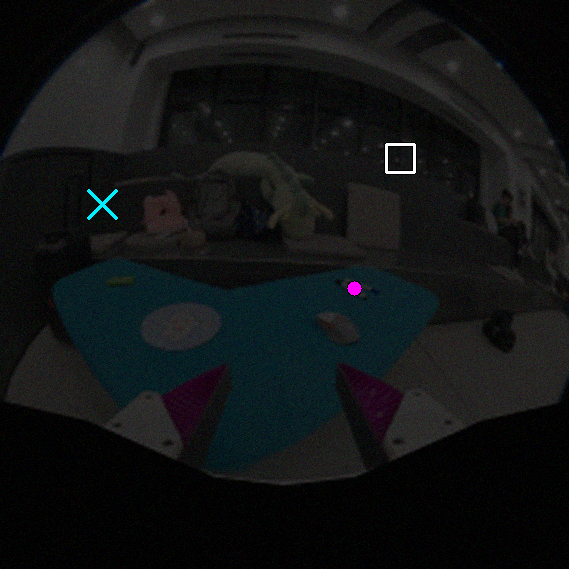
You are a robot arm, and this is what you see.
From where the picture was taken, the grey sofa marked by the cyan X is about one hundred twenty-three centimetres away.
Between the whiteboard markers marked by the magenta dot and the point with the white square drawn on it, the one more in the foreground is the whiteboard markers marked by the magenta dot.
